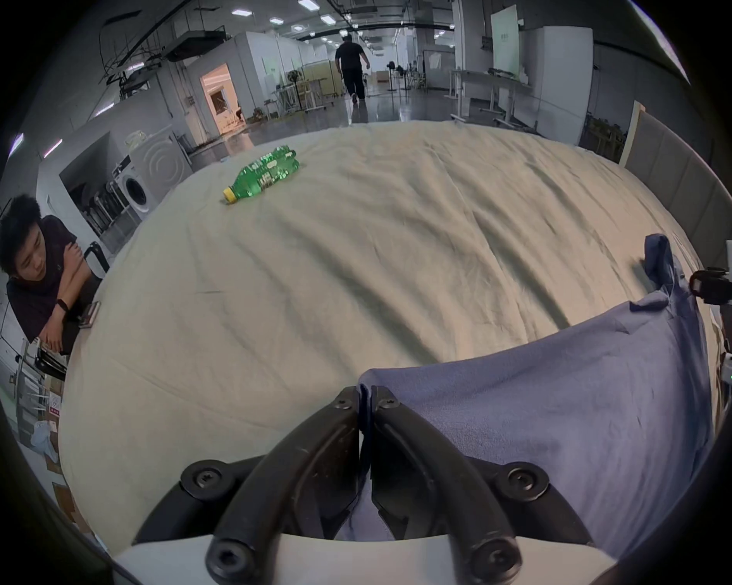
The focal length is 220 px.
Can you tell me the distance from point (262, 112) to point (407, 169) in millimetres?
6387

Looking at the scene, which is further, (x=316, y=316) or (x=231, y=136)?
(x=231, y=136)

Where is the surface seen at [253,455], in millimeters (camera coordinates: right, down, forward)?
(-82, 119, 118)

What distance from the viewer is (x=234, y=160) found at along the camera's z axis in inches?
22.24

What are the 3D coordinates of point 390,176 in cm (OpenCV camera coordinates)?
(3.7, -17.8, 30.7)

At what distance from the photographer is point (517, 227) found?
215mm

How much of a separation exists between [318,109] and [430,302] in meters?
5.328

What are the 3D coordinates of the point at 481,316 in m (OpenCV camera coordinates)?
(0.092, 0.019, 0.160)

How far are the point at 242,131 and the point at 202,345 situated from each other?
6.075 m

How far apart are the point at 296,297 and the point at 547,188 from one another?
420mm

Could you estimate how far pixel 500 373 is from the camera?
0.132 m

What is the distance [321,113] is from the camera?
3334 millimetres

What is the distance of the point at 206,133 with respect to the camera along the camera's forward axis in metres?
4.116

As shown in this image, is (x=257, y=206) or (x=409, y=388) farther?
(x=257, y=206)

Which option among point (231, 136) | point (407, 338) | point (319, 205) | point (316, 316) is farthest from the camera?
point (231, 136)

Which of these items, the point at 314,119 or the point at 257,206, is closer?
the point at 257,206

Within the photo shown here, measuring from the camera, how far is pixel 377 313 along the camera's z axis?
174 millimetres

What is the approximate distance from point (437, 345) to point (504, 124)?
363.4 centimetres

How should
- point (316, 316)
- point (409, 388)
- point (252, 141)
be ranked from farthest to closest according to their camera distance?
point (252, 141) → point (316, 316) → point (409, 388)

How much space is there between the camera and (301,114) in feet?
11.828

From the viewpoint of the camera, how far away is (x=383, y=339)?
0.528 ft

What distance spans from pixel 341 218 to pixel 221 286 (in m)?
0.163

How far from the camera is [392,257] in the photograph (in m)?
0.207
